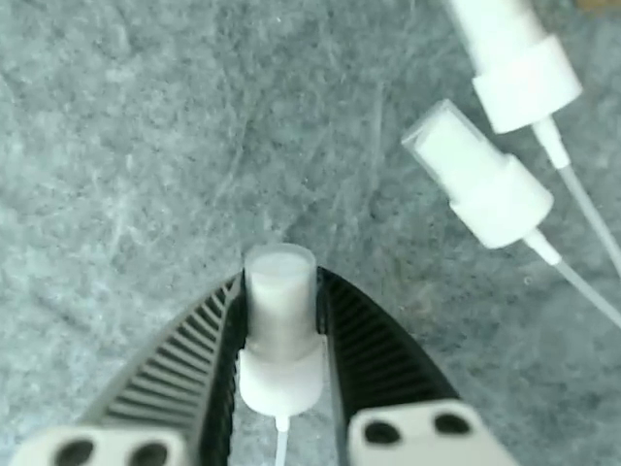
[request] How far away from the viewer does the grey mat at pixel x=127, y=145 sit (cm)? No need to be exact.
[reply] Approximately 14 cm.
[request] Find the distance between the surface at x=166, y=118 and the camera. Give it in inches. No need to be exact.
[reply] Approximately 5 in.
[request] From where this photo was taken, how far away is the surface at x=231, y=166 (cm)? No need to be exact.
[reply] Roughly 14 cm from the viewpoint.
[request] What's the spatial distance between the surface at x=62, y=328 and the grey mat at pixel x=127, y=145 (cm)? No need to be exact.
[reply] My estimate is 7 cm.
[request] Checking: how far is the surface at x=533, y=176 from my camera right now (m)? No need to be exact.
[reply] 0.12 m.
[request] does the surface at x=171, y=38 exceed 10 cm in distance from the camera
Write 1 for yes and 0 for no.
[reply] 1
